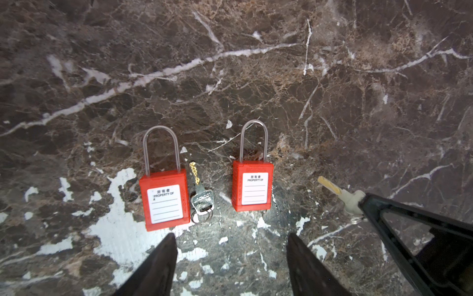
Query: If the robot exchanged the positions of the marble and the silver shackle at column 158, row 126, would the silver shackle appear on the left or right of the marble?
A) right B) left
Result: A
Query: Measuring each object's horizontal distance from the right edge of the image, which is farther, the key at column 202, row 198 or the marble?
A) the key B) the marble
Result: A
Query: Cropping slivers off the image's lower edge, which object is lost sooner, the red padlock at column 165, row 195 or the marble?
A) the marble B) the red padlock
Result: B
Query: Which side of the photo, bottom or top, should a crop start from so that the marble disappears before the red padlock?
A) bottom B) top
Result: B
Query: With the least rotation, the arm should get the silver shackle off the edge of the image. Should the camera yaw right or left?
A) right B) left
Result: A
